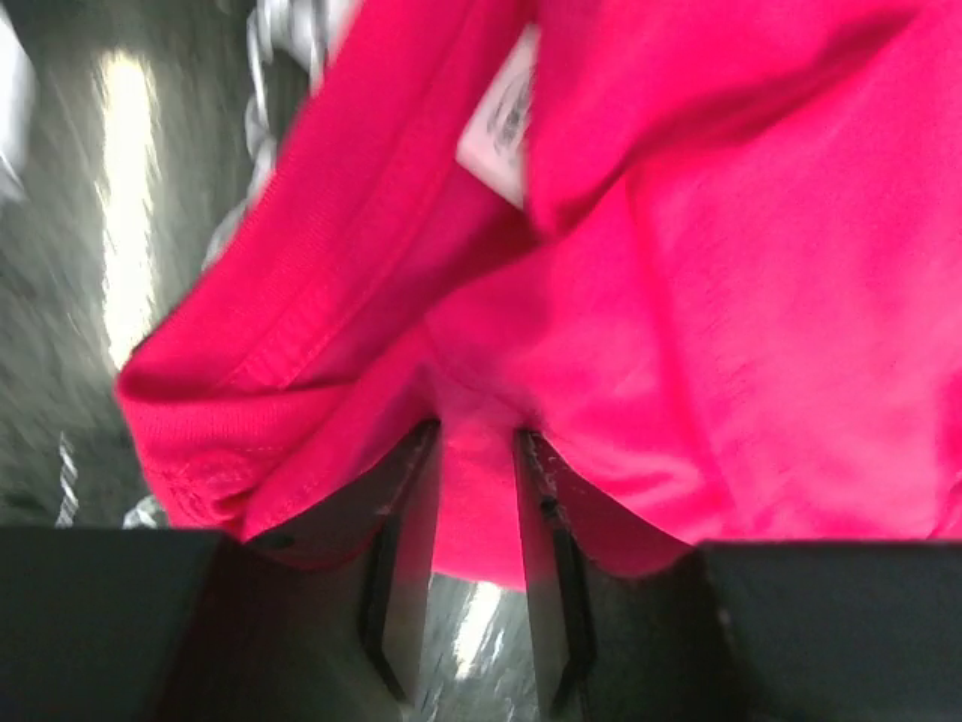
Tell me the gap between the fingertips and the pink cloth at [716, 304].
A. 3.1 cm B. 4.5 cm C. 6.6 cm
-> C.
